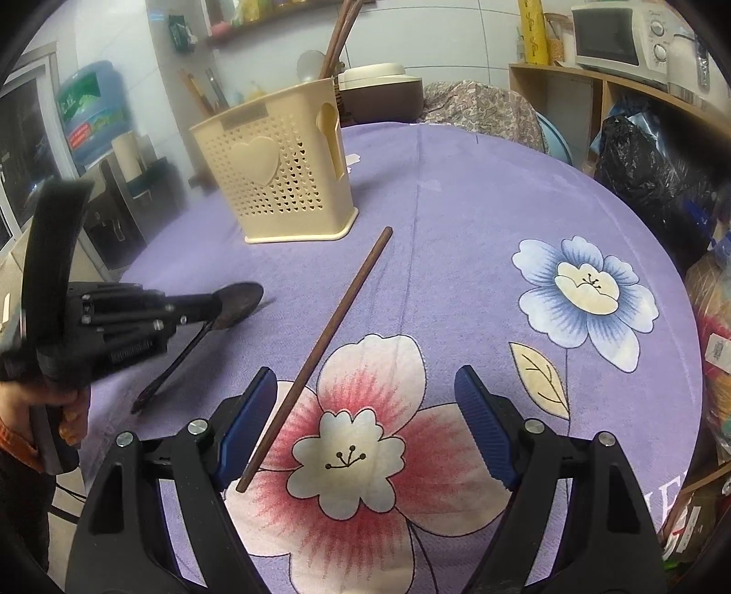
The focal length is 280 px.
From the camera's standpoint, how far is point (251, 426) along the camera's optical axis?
0.083 metres

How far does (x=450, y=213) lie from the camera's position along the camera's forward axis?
0.902 feet

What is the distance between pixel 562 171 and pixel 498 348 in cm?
34.2

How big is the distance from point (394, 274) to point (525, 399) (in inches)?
5.35

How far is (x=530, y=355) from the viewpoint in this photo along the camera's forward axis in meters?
0.150

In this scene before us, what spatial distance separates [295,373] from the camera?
0.572 ft

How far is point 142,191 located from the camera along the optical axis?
2.178 ft

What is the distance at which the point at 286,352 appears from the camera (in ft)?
0.617

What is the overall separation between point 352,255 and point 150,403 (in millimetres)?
223

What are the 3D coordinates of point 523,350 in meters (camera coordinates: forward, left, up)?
(0.154, -0.099, -0.034)

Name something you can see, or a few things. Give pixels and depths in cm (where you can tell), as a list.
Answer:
- round table (480, 182): 31.4 cm
- cream utensil basket (283, 182): 23.9 cm
- water bottle (92, 109)
- spoon (240, 299): 21.1 cm
- black bag (640, 160)
- rice cooker (378, 87): 57.7 cm

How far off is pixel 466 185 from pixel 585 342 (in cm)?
24.1

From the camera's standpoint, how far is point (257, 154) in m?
0.217

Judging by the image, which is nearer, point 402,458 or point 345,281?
point 402,458

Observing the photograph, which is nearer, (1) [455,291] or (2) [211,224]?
(1) [455,291]

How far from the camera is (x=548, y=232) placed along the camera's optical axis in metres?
0.227

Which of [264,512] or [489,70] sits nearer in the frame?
[264,512]

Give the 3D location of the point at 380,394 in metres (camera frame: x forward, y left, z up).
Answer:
(0.155, -0.009, -0.057)
